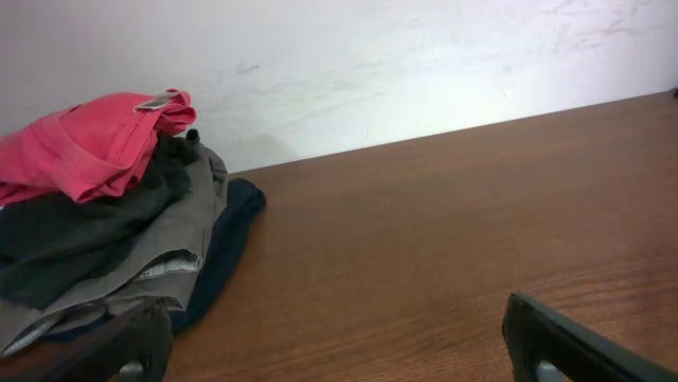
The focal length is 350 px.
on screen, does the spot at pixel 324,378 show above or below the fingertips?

below

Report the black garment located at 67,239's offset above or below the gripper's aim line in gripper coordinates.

3 inches down

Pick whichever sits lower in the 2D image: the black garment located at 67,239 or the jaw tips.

the jaw tips

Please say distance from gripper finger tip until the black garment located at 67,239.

11 inches

